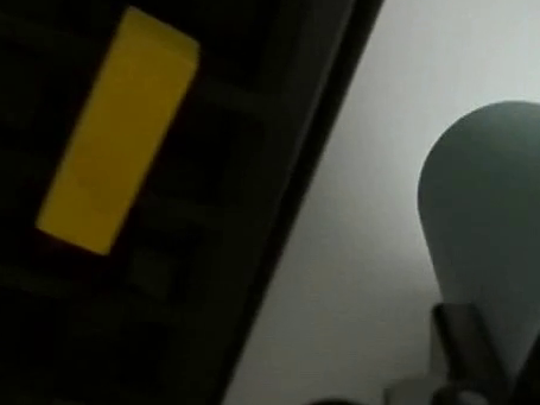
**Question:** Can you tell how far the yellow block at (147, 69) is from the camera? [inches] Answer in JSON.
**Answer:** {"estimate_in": 11.1}

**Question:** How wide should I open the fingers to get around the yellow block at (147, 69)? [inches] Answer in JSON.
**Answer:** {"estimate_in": 1.1}

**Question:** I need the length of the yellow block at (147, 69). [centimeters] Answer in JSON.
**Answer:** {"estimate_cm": 8.5}

